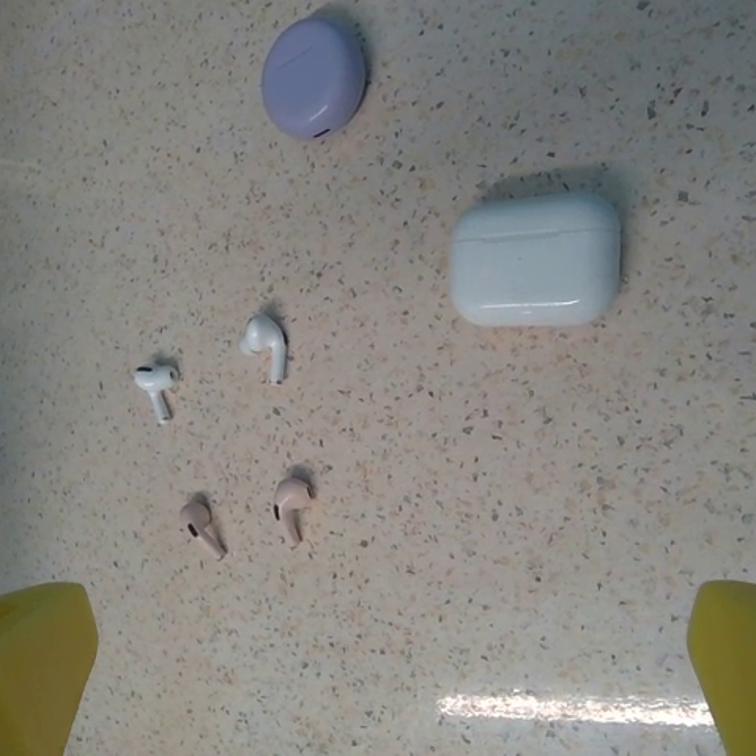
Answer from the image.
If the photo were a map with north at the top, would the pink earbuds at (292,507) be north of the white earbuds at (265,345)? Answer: No
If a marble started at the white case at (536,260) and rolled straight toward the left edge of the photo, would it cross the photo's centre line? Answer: Yes
